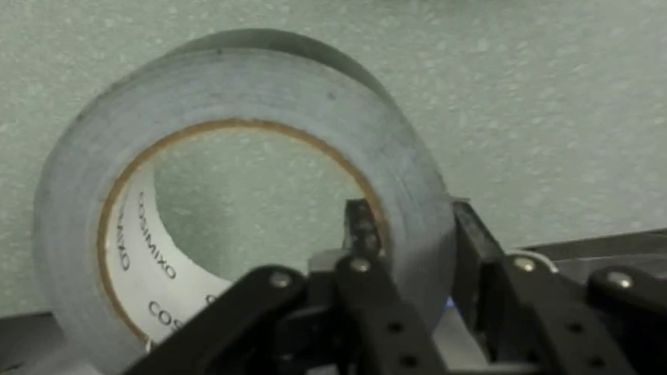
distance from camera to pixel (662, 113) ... 360 mm
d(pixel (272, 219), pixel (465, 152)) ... 125 mm
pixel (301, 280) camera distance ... 121 mm
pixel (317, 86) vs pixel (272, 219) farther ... pixel (272, 219)
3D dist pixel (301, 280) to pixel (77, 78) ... 222 mm
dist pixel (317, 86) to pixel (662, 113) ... 306 mm
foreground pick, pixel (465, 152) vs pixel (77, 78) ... pixel (77, 78)
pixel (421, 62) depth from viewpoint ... 315 mm
